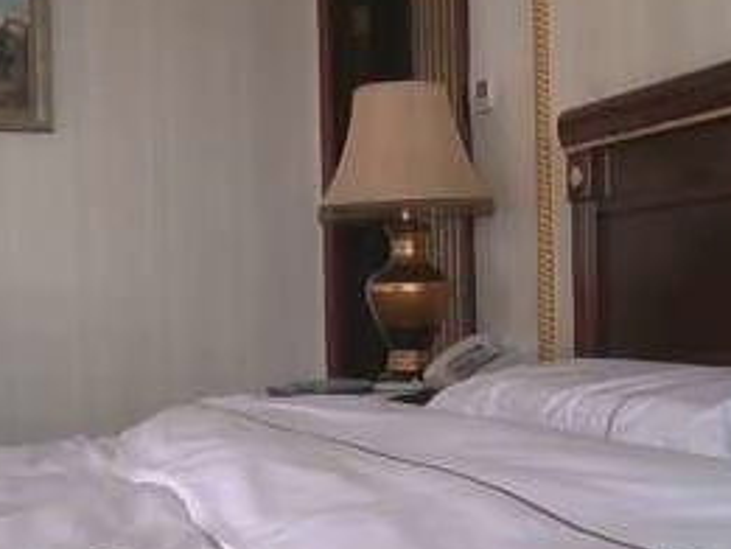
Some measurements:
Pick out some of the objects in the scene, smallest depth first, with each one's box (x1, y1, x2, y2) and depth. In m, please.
telephone: [423, 333, 527, 389]; 2.418 m
gold table lamp: [319, 81, 493, 381]; 2.563 m

